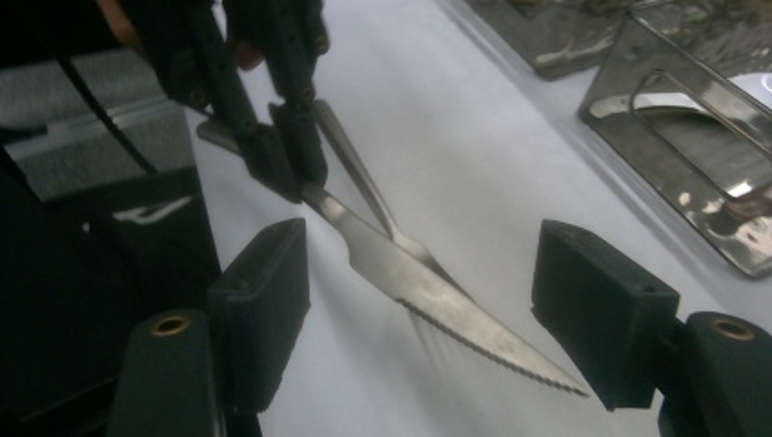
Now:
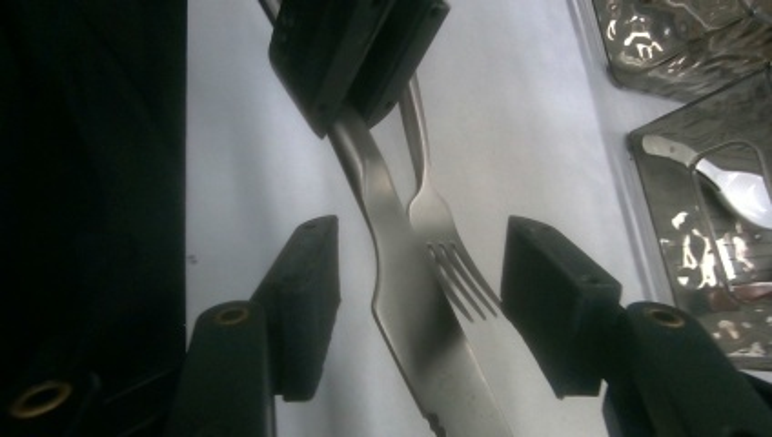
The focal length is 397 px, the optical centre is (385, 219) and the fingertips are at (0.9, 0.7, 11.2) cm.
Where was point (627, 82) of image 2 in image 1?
[558, 73]
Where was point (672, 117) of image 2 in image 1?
[601, 79]
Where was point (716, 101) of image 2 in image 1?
[618, 50]
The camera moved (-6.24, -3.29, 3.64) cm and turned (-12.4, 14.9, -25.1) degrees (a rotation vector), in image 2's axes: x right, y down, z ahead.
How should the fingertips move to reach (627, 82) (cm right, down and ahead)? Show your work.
Same point in image 1: (558, 73)
Lens distortion: small
Corrected for the turn = (558, 73) rotated by (12.4, -14.9, 25.1) degrees = (519, 56)
Parallax in x = 519 - 627 = -108 px
Pixels from centre = 519 - 385 = 134 px
Depth = (focal length * move right - pixels from centre * move ahead) / parallax = (397 * (-6.24) - 134 * 3.64) / (-108) = (-2477.28 - 487.76) / (-108) = -2965.04 / (-108) = 27.5 cm
Right of the camera = (x - centre x) * depth / focal length = (627 - 385) * 27.5 / 397 = 16.8 cm
Down from the camera = (y - centre y) * depth / focal length = (82 - 219) * 27.5 / 397 = -9.5 cm
Offset = (right, down, depth) - fingertips = (16.8, -9.5, 27.5) - (0.9, 0.7, 11.2) = (15.9, -10.2, 16.3) cm
Between the fingers? no
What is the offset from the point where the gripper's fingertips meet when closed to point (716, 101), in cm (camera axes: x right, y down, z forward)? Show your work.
Same point in image 1: (618, 50)
Lens distortion: small
Corrected for the turn = (618, 50) rotated by (12.4, -14.9, 25.1) degrees = (574, 65)
Parallax in x = 574 - 716 = -142 px
Pixels from centre = 574 - 385 = 189 px
Depth = (focal length * move right - pixels from centre * move ahead) / parallax = (397 * (-6.24) - 189 * 3.64) / (-142) = (-2477.28 - 687.96) / (-142) = -3165.24 / (-142) = 22.3 cm
Right of the camera: about 18.8 cm
Down from the camera: about -6.7 cm
Offset = (right, down, depth) - fingertips = (18.8, -6.7, 22.3) - (0.9, 0.7, 11.2) = (17.9, -7.4, 11.1) cm
Between the fingers? no
